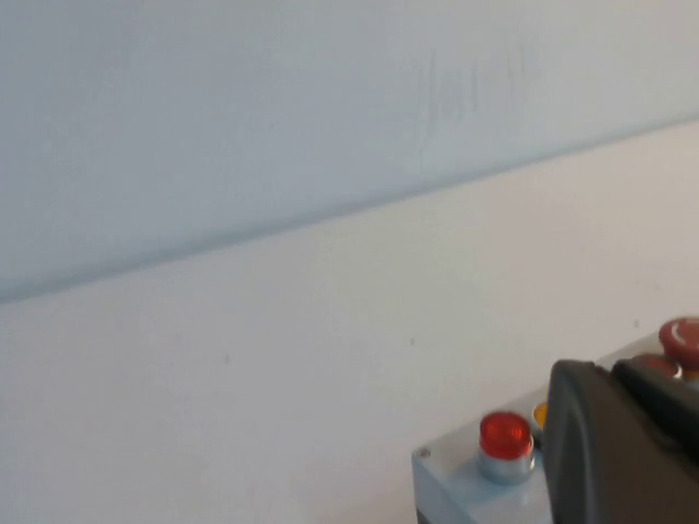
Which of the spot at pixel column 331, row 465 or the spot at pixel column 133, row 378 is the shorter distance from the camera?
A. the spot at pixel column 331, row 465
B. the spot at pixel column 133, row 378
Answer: A
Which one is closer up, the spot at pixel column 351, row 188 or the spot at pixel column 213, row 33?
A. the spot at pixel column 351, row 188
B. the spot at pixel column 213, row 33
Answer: B
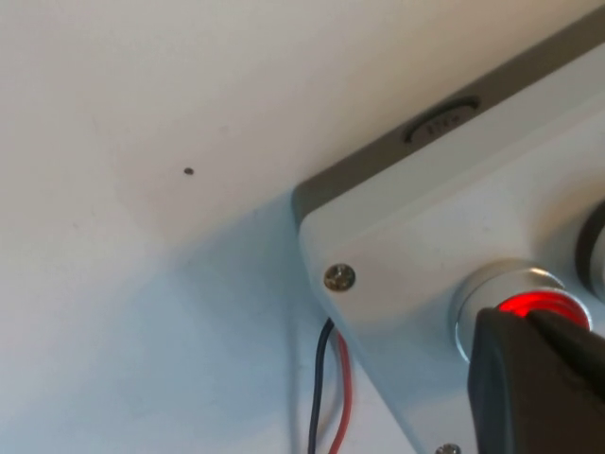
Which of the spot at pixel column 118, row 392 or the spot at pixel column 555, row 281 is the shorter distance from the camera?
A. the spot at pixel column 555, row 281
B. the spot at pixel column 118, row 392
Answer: A
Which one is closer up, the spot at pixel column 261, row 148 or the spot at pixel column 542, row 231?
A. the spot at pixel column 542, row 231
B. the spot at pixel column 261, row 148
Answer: A
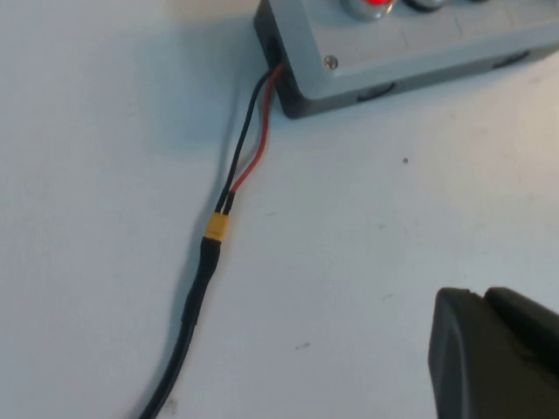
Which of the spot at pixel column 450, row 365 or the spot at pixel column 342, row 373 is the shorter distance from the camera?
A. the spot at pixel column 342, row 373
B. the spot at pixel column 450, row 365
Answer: B
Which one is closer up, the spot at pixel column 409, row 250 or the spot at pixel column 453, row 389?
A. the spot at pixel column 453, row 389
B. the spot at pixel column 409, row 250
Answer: A
